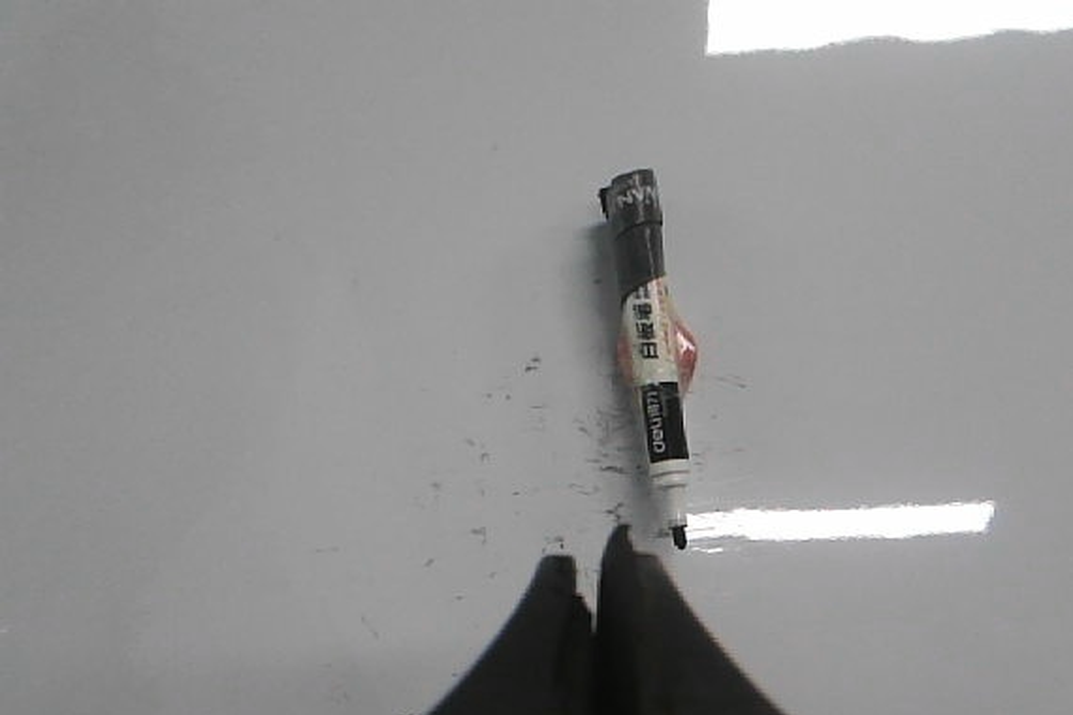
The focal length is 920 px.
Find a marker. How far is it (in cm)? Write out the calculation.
Pixel: (654, 337)
Edges: (615, 179), (686, 477)
Size in pixels = sqrt((686 - 615)^2 + (477 - 179)^2) = 306 px
Real size: about 11.3 cm
Depth = focal length * real size / size in pixels = 920 * 11.3 / 306 = 34.0 cm
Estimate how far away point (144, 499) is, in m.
0.342
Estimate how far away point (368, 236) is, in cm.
36.1
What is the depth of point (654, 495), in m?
0.328
